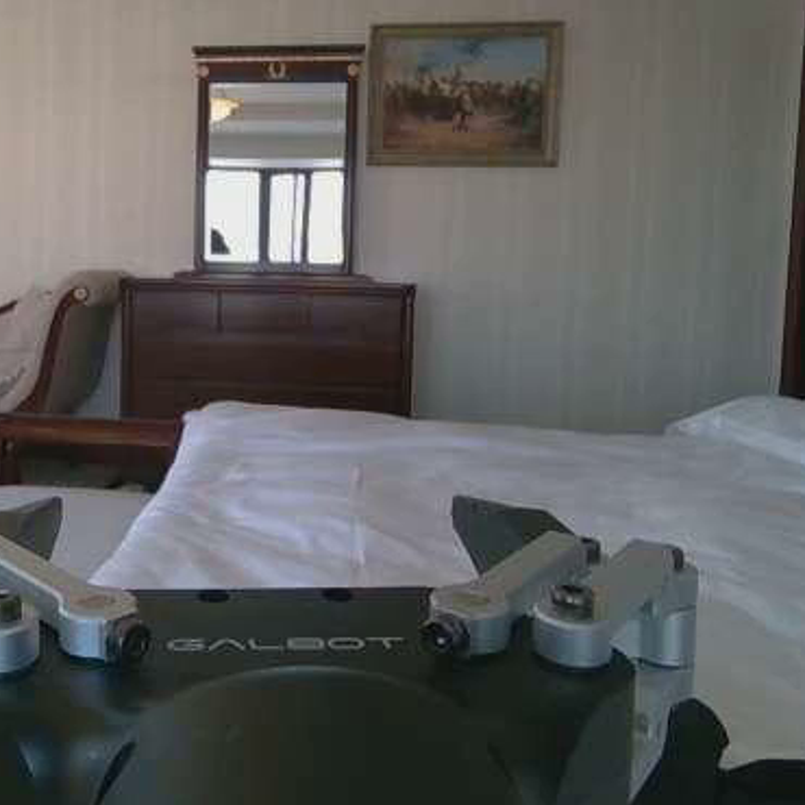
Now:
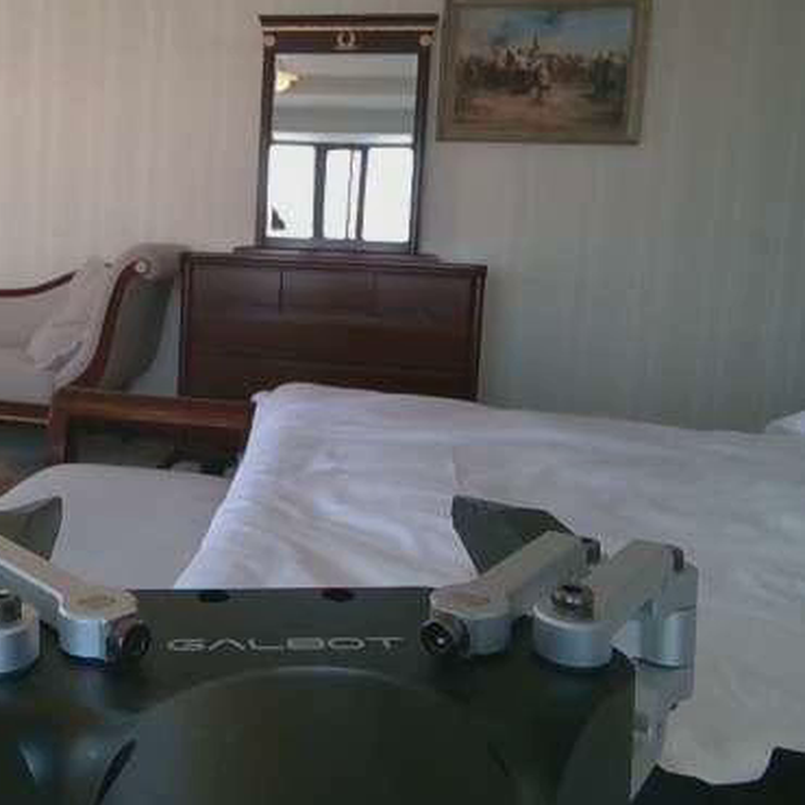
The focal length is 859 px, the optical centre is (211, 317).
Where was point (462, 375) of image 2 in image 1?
[394, 391]
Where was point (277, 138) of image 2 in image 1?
[213, 164]
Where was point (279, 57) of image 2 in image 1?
[214, 87]
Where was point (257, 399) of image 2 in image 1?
[187, 417]
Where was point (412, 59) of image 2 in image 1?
[341, 88]
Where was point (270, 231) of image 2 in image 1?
[209, 256]
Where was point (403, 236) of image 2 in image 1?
[337, 257]
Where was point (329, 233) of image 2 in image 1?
[266, 257]
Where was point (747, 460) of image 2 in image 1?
[635, 460]
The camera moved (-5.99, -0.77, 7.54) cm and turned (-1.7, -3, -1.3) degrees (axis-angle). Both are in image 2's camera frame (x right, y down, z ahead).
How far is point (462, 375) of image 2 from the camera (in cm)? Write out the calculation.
Match in image 1: (394, 391)
Lens distortion: small
With the camera's turn undone = (394, 391) rotated by (1.7, 3, 1.3) degrees = (440, 371)
Shift in x = 440 − 462 = -22 px
Pixels from centre = 440 − 211 = 229 px
Depth = (focal length × move right − pixels from centre × move ahead) / shift = (859 × (-5.99) − 229 × 7.54) / (-22) = (-5145.41 − 1726.66) / (-22) = -6872.07 / (-22) = 312.4 cm
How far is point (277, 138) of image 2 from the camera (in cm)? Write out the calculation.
Match in image 1: (213, 164)
Lens distortion: small
With the camera's turn undone = (213, 164) rotated by (1.7, 3, 1.3) degrees = (262, 138)
Shift in x = 262 − 277 = -15 px
Pixels from centre = 262 − 211 = 51 px
Depth = (focal length × move right − pixels from centre × move ahead) / shift = (859 × (-5.99) − 51 × 7.54) / (-15) = (-5145.41 − 384.54) / (-15) = -5529.95 / (-15) = 368.7 cm
